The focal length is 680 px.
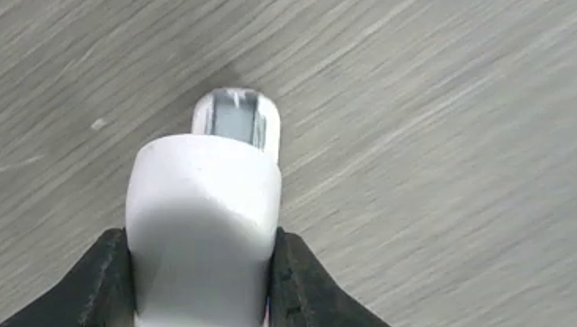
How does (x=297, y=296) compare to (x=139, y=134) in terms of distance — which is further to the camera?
(x=139, y=134)

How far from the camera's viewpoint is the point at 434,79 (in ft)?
0.793

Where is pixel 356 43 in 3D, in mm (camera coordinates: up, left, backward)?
(41, -22, -236)

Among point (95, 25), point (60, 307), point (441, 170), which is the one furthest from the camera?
point (441, 170)

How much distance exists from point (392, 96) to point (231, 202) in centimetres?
13.4

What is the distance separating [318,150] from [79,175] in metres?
0.087

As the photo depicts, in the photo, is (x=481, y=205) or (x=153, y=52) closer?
(x=153, y=52)

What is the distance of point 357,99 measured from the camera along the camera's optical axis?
242 mm

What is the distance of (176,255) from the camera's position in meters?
0.125

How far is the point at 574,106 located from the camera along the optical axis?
248 mm

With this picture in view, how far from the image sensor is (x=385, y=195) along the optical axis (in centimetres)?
25.3

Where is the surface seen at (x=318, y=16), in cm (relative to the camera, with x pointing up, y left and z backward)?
(5.0, -0.9, -23.3)

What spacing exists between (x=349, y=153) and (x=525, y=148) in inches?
2.44

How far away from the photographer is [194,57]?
23.4 cm

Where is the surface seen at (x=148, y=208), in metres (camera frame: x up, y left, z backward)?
(-0.008, 0.025, -0.121)

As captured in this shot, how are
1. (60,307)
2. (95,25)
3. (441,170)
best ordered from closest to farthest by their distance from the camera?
1. (60,307)
2. (95,25)
3. (441,170)

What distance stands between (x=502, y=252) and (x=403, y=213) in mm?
41

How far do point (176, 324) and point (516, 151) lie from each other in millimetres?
159

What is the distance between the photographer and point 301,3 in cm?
23.1

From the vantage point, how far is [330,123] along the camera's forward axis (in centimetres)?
24.4

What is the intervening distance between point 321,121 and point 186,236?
127 millimetres

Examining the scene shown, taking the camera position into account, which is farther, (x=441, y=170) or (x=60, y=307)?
(x=441, y=170)

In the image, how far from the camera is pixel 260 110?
172 millimetres
